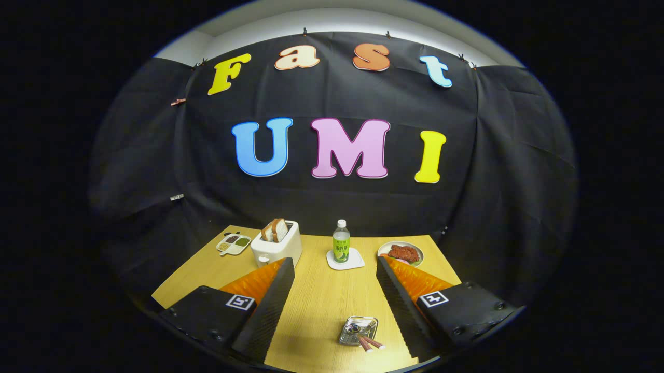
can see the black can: false
measured depth of the surface at (215, 162): 75cm
pixel of the white toaster: (277, 244)
the light wooden table at (321, 305) camera depth: 40cm
the green-labelled bottle depth estimate: 58cm
